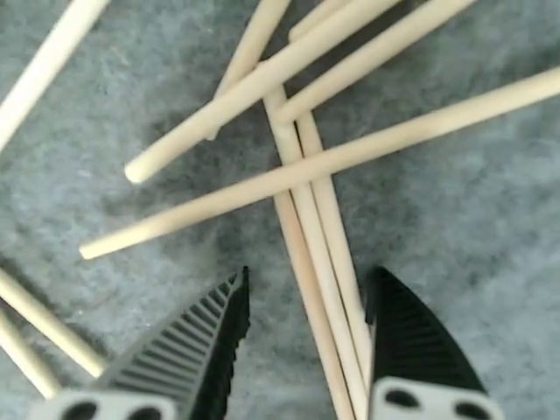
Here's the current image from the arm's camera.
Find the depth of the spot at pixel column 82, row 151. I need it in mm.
102 millimetres
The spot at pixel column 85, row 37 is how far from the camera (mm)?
91 millimetres
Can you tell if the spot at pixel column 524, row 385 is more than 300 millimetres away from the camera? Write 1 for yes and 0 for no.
0
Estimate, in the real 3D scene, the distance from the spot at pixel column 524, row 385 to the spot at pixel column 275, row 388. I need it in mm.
86 millimetres
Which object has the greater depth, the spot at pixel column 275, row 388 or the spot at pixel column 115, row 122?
the spot at pixel column 275, row 388
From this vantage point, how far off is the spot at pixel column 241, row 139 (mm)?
100 millimetres
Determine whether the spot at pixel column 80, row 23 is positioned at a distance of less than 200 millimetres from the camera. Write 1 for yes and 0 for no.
1
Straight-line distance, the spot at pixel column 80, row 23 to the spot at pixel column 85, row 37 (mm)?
3 millimetres
